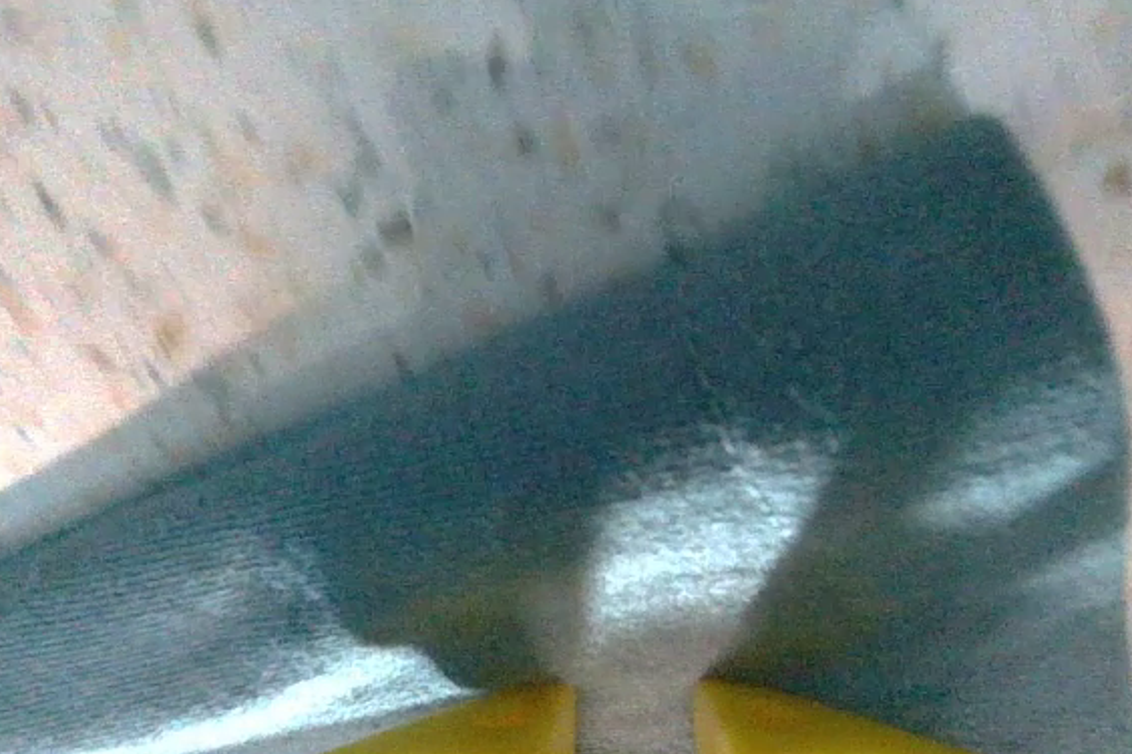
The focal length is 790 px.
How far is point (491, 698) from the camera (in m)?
0.082
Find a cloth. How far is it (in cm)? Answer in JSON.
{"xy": [811, 461], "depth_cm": 7.0}
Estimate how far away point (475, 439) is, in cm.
7.0
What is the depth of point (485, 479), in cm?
7.3
